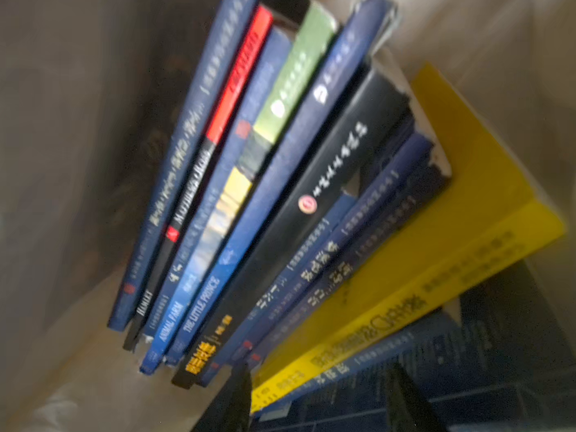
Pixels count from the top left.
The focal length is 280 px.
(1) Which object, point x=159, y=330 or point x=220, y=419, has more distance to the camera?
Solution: Point x=159, y=330
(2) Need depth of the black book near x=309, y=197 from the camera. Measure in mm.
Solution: Around 94 mm
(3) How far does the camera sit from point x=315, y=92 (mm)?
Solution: Around 80 mm
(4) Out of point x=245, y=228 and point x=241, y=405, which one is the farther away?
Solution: Point x=245, y=228
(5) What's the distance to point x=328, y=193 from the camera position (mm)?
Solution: Around 91 mm
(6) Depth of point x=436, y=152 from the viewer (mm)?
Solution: Around 81 mm
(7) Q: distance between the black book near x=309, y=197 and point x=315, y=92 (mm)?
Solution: Around 31 mm
